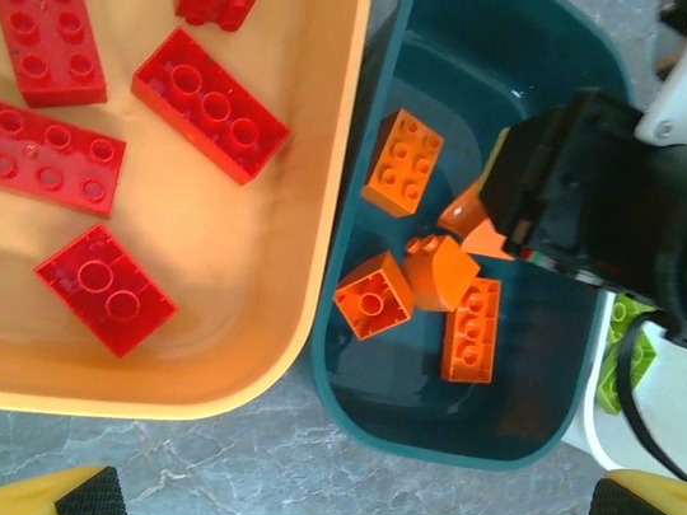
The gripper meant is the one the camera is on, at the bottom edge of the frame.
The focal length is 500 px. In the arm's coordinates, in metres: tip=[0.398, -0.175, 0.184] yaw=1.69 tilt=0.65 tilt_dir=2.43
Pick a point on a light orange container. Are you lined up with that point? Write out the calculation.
Light orange container: pixel (267, 356)
Where the gripper would land, going straight down: (217, 392)
Offset right in the picture ≈ 0.023 m
Offset up in the picture ≈ 0.011 m
Picture right, in the arm's axes = (cos(yaw), sin(yaw)) = (cos(1.69), sin(1.69)) = (-0.119, 0.993)
Picture up, in the arm's axes = (-sin(yaw), cos(yaw)) = (-0.993, -0.119)
Move = offset right × picture right + offset up × picture up = 0.023 × (-0.119, 0.993) + 0.011 × (-0.993, -0.119) = (-0.014, 0.022) m
New position = tip + move = (0.398, -0.175) + (-0.014, 0.022) = (0.384, -0.153) m
Distance to move = √((-0.014)² + 0.022²) = 0.026 m
Lined up (within 0.02 m)? 0.026 ≥ 0.02, so no
